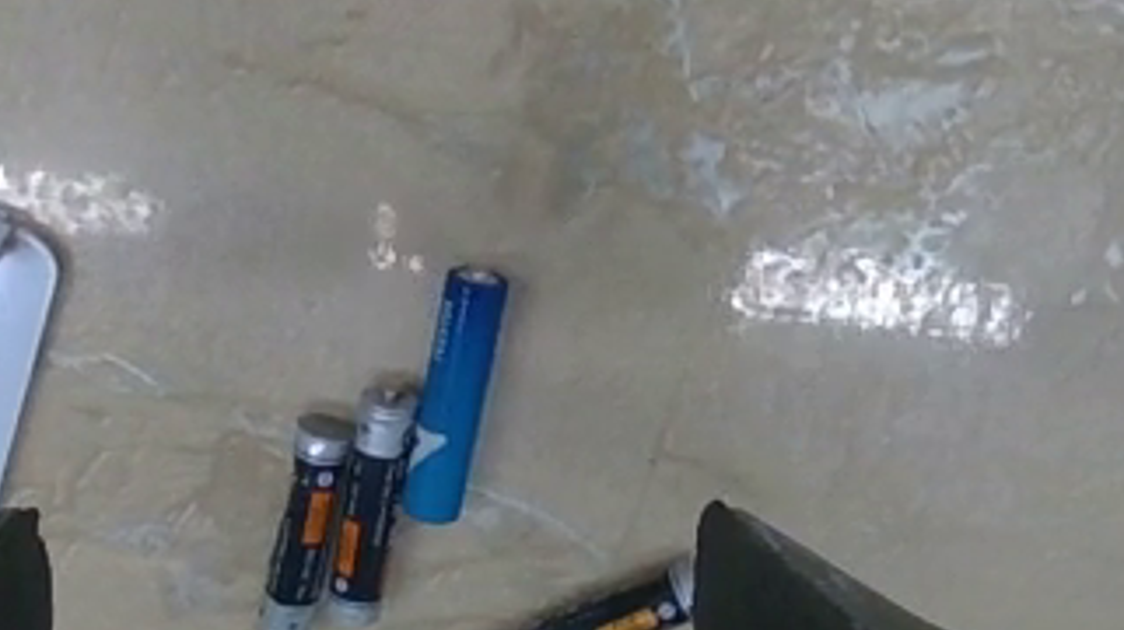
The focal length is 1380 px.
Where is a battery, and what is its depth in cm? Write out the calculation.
Position in the image: (474, 292)
Edge pixels: (428, 523), (479, 272)
Apparent size = sqrt((479 - 428)^2 + (523 - 272)^2) = 256 px
Real size ≈ 4.4 cm
Distance = focal length * real size / apparent size = 1380 * 4.4 / 256 = 23.7 cm
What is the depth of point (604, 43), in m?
0.208
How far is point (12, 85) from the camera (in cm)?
22.2
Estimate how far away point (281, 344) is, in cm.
23.2
